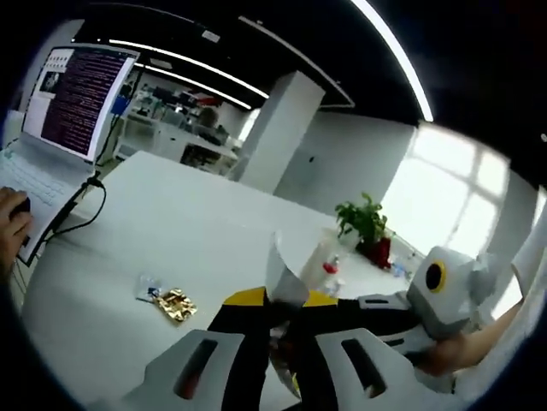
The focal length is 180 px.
### Looking at this photo, what's the depth of the surface at (381, 181)? Measure in metres.
2.44 m

### Is it more than 0.74 m from the camera to the surface at (199, 237)?
nope

### Tell me how far into the scene the surface at (282, 89) sits, measured from the camera. Measure in metres.
2.71 m

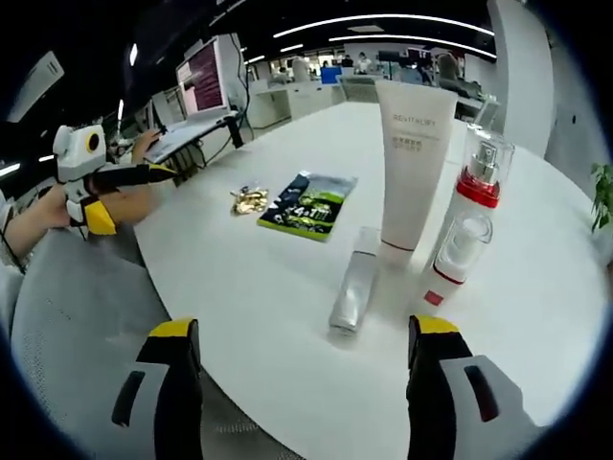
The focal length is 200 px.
### Looking at this photo, what's the depth of the surface at (156, 95)? Measure in metres.
3.64 m

### Is it more than 0.2 m from the camera to the surface at (139, 211)?
yep

### Tell me how far into the scene the surface at (351, 80) sits, measured from the camera. Measure in metres.
1.56 m

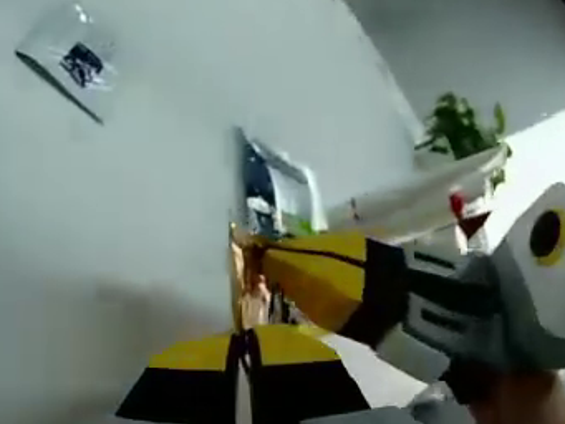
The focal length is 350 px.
### Looking at this photo, what's the depth of the surface at (332, 275)? Measure in metres.
0.15 m

### Is it more than 0.05 m from the camera to the surface at (10, 275)?
yep

### Tell me how far into the scene the surface at (431, 27) sits, measured from the camera. Measure in metres.
2.65 m

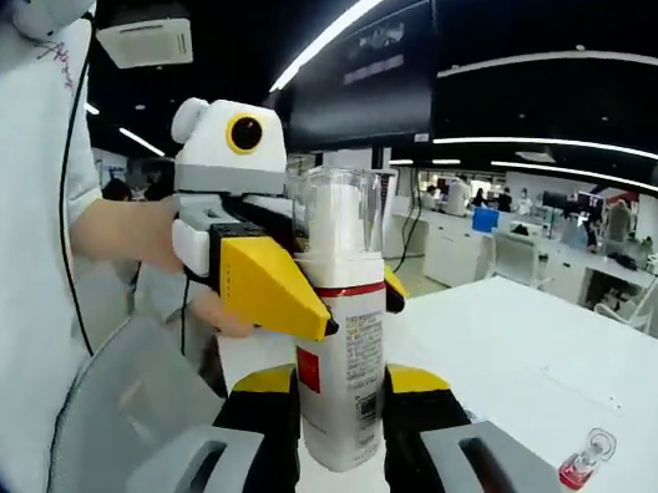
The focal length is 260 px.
### Looking at this photo, what's the depth of the surface at (381, 371)? Measure in metres.
0.09 m

### Is it more than 2 m from the camera to the surface at (471, 293)?
nope

### Tell me how far into the scene the surface at (212, 204) sits, measured from the camera. Measure in metres.
0.15 m

